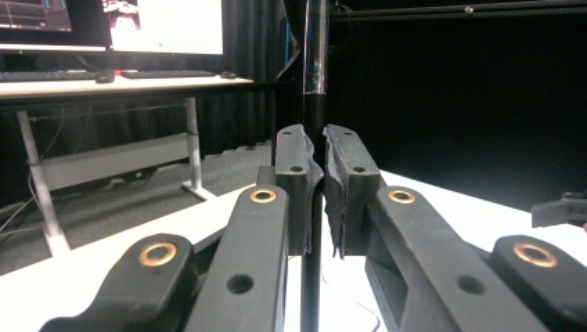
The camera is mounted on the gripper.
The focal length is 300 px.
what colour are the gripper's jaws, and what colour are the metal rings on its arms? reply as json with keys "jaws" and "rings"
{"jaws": "dark grey", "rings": "gold"}

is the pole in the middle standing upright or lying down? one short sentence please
the pole is standing upright.

Looking at this photo, is the rod at (314, 109) farther from the camera than the spot at (460, 251)?
yes

The spot at (238, 259): less than 90 mm from camera?
yes

What's the camera's distance to the monitor at (164, 24)? Roughly is fine. Use a full sentence.
The monitor at (164, 24) appears at a camera distance of 1480 mm.

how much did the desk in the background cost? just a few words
can't tell from a photo

